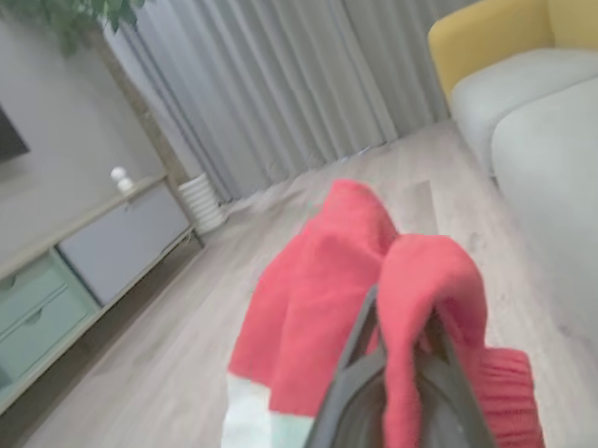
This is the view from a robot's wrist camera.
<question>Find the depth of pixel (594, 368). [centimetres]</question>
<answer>76.0 centimetres.</answer>
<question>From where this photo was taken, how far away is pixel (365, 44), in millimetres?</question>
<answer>Roughly 3310 millimetres from the viewpoint.</answer>
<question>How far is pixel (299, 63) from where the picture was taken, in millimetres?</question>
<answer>I'd estimate 3434 millimetres.</answer>
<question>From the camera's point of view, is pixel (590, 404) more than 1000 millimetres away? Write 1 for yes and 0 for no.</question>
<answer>0</answer>
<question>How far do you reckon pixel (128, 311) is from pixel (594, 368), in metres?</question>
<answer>Roughly 2.234 metres in a straight line.</answer>
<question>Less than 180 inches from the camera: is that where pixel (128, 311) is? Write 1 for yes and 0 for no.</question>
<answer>1</answer>
